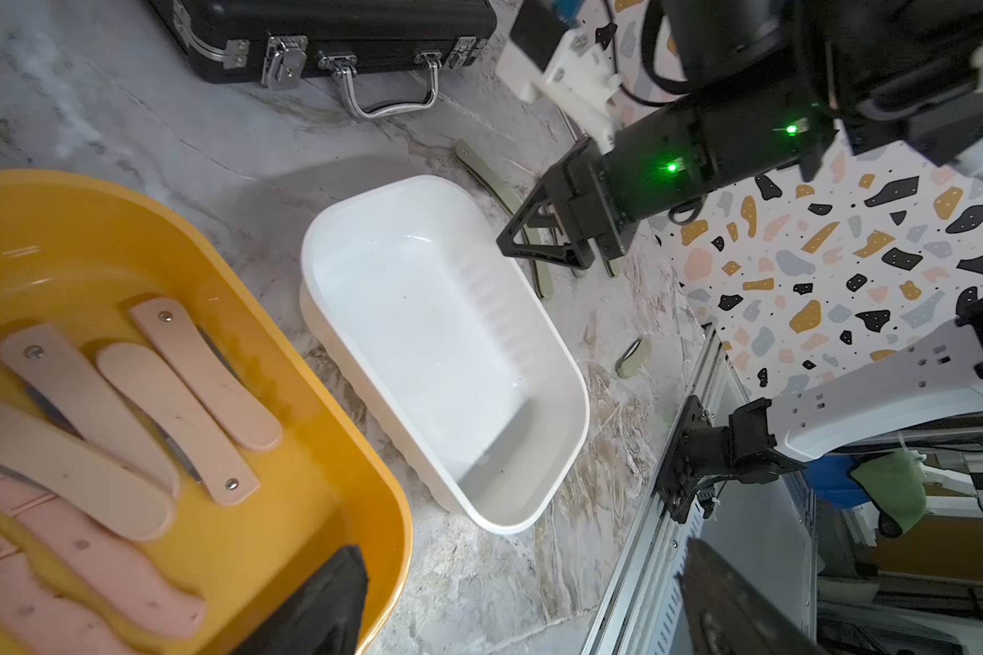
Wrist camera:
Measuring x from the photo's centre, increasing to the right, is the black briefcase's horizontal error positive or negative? Negative.
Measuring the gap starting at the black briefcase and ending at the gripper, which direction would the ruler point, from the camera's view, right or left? Right.
